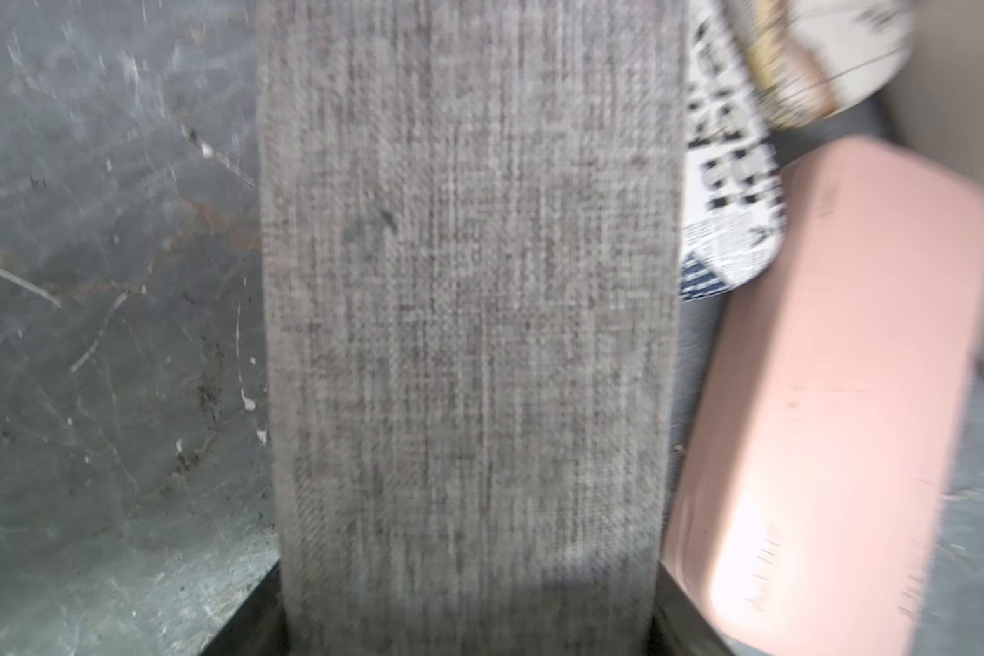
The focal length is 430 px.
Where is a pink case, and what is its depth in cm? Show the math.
Pixel: (817, 463)
Edge pixels: (772, 654), (896, 149)
Span in the image = √((896 − 772)² + (654 − 149)²) = 520 px
Actual span ≈ 16.3 cm
Depth = focal length × actual span / span in the image = 430 × 16.3 / 520 = 13.5 cm
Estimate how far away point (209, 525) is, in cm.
15.6
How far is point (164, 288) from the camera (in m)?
0.16
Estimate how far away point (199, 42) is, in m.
0.17
